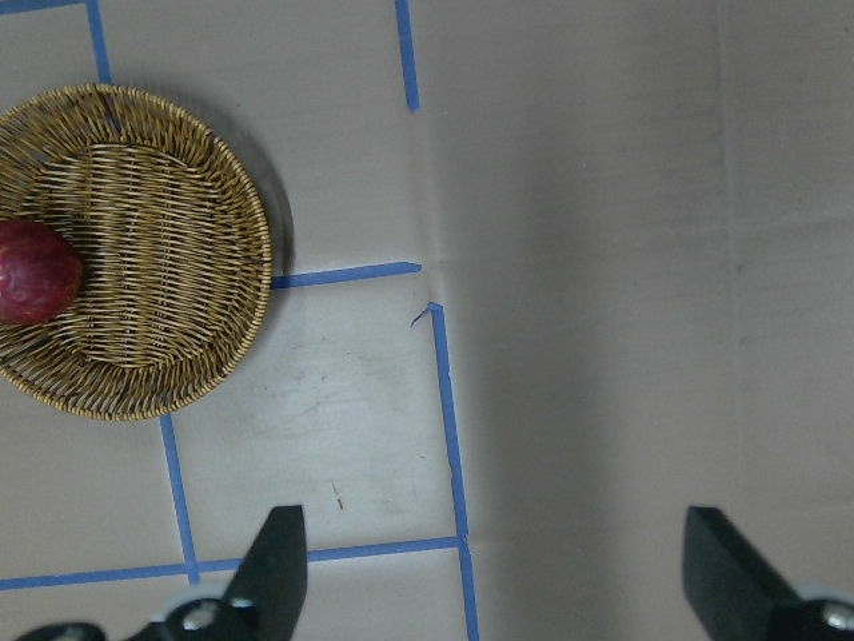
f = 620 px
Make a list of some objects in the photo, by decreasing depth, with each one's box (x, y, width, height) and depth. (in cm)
- brown wicker basket: [0, 84, 272, 337]; 48.6 cm
- red apple: [0, 219, 83, 106]; 43.8 cm

